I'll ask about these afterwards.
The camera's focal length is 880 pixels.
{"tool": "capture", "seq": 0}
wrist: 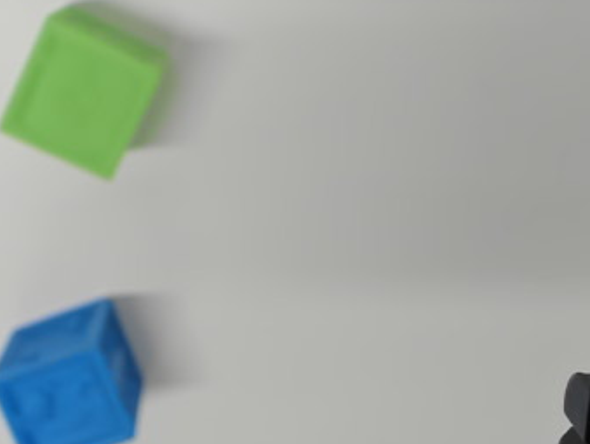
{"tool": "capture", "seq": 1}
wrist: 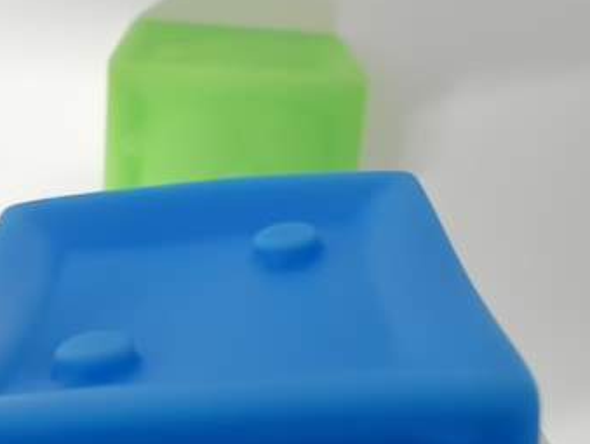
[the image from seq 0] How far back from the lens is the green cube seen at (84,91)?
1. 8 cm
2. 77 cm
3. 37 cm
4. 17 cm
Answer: 3.
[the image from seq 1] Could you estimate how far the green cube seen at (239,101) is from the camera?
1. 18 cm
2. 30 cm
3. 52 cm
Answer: 1.
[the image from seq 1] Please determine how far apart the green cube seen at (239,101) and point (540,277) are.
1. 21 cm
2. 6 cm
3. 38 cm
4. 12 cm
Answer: 4.
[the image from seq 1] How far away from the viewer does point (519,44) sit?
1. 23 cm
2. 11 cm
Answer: 1.
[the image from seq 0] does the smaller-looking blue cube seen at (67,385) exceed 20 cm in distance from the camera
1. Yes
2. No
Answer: 1.
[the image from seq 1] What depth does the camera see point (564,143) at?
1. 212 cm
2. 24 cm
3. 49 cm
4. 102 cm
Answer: 2.
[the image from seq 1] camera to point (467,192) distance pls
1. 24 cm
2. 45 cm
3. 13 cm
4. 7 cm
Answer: 1.
